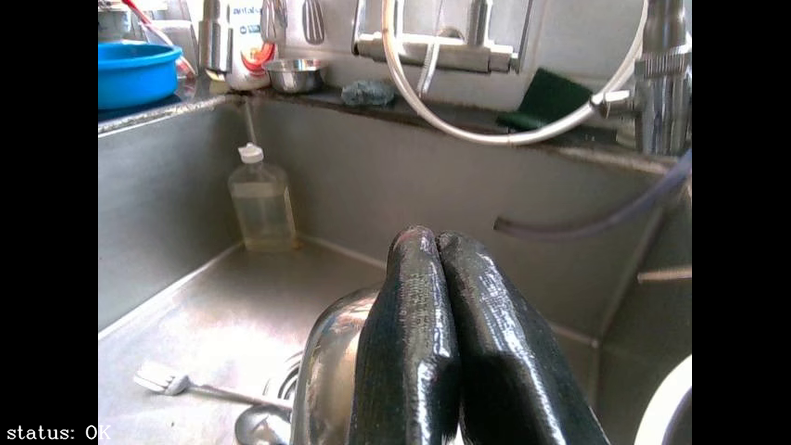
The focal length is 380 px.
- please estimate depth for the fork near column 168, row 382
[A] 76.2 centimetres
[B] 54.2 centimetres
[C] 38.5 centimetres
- C
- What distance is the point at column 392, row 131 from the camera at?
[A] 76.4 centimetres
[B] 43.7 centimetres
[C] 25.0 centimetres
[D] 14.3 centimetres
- B
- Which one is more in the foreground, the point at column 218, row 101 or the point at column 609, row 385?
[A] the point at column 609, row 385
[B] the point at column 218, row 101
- A
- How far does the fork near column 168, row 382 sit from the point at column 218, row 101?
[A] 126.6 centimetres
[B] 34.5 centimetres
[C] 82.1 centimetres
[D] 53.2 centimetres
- B
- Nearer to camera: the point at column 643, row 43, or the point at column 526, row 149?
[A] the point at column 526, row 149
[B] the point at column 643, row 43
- B
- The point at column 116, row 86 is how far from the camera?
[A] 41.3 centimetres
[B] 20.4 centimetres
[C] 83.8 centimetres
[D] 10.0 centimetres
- A
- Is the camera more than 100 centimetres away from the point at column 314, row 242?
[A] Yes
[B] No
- B
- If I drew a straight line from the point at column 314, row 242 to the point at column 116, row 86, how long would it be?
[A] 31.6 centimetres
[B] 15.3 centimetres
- A
